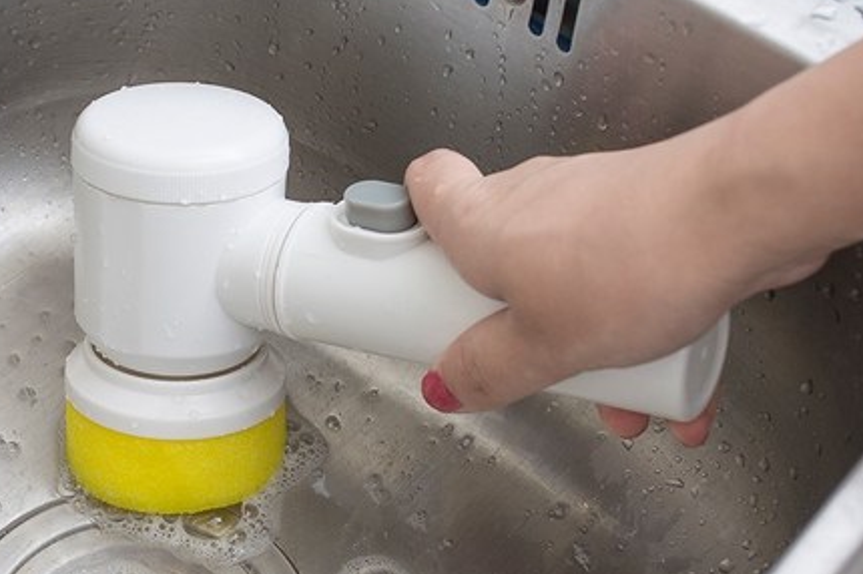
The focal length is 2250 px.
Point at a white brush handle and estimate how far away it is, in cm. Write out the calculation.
Position in the image: (412, 306)
Endpoints: (227, 249), (713, 390)
Apparent span = sqrt((713 - 227)**2 + (390 - 249)**2) = 506 px
Physical span ~ 14.3 cm
Depth = focal length * physical span / apparent span = 2250 * 14.3 / 506 = 63.6 cm
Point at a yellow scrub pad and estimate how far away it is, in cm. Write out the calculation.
Position in the image: (173, 464)
Endpoints: (71, 466), (279, 464)
Apparent span = sqrt((279 - 71)**2 + (466 - 464)**2) = 208 px
Physical span ~ 6.6 cm
Depth = focal length * physical span / apparent span = 2250 * 6.6 / 208 = 71.4 cm
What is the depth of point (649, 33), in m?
0.66
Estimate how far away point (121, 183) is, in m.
0.65
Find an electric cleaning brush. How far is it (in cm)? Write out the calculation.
Position in the image: (241, 283)
Endpoints: (79, 271), (717, 374)
Apparent span = sqrt((717 - 79)**2 + (374 - 271)**2) = 646 px
Physical span ~ 18.9 cm
Depth = focal length * physical span / apparent span = 2250 * 18.9 / 646 = 65.8 cm
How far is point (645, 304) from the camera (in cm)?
56.5
